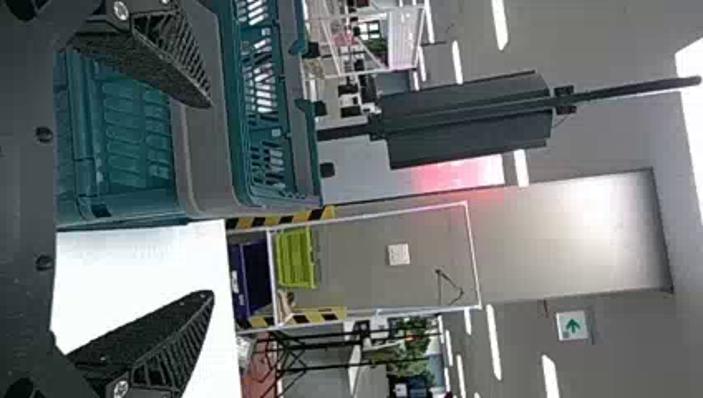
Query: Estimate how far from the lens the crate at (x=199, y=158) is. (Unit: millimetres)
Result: Around 278 millimetres
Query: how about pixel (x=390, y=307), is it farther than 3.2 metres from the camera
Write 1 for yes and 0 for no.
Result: 0
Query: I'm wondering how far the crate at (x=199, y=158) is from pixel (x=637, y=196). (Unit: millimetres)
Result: Around 2518 millimetres
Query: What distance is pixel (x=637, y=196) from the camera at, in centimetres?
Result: Around 208.0 centimetres
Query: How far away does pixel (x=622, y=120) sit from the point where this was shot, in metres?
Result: Around 2.302 metres
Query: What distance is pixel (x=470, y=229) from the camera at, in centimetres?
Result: Around 206.9 centimetres
